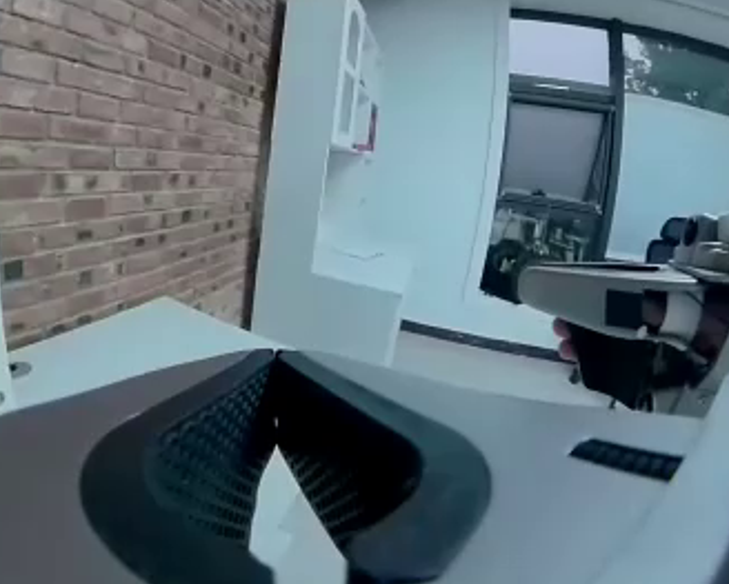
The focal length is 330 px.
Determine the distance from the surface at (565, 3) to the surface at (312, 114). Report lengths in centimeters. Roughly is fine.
249 cm

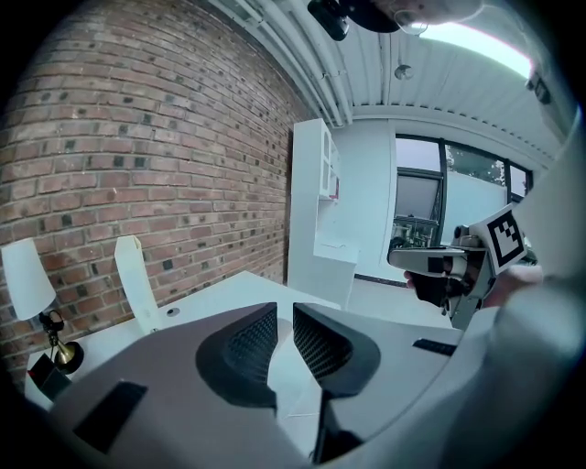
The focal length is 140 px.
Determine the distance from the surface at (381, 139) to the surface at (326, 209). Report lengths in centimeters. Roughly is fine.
154 cm

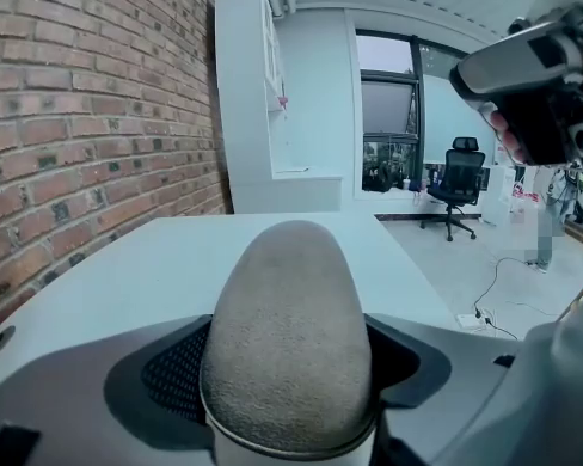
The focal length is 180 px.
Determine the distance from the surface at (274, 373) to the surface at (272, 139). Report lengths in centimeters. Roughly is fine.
162 cm

